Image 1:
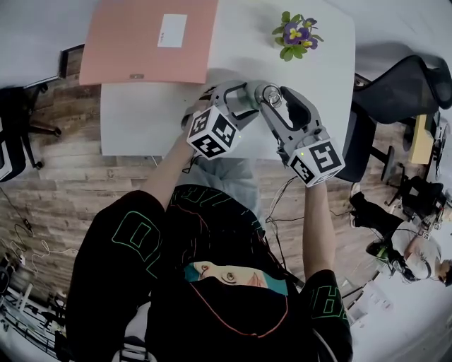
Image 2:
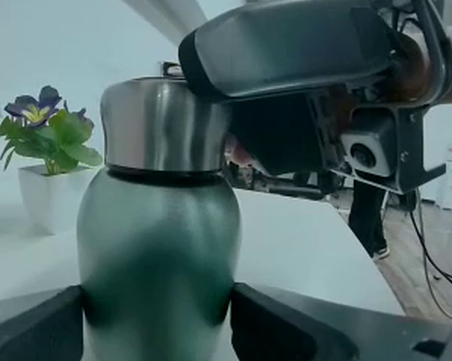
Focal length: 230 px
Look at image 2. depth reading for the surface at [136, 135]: 6.2 cm
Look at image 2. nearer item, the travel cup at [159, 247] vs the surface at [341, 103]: The travel cup at [159, 247]
